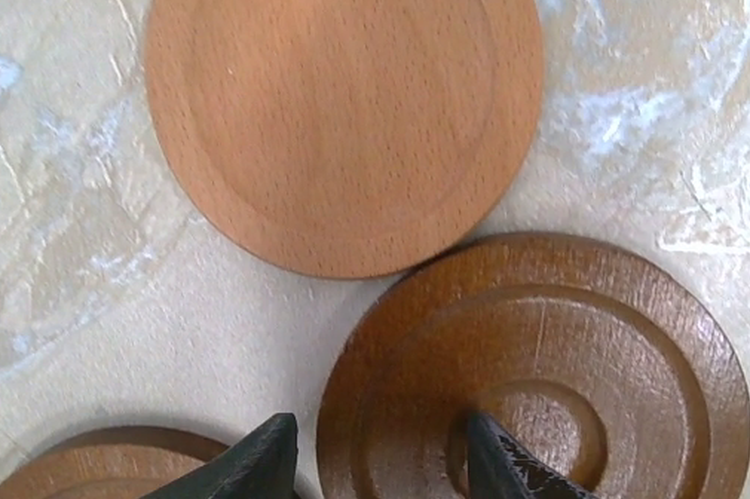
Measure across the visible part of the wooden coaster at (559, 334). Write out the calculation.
Real size ≈ 10.8 cm
Opposite edges: (324, 491), (728, 343)
Size in pixels = √((728 - 324)² + (491 - 343)²) = 430 px
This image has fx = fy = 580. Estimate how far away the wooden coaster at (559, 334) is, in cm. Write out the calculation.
Distance from the camera = focal length × real size / size in pixels = 580 × 10.8 / 430 = 14.6 cm
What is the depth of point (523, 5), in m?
0.12
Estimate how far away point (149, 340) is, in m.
0.15
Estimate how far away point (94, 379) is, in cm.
15.7
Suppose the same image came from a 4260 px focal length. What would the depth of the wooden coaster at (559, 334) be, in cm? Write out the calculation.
Distance from the camera = focal length × real size / size in pixels = 4260 × 10.8 / 430 = 107.0 cm
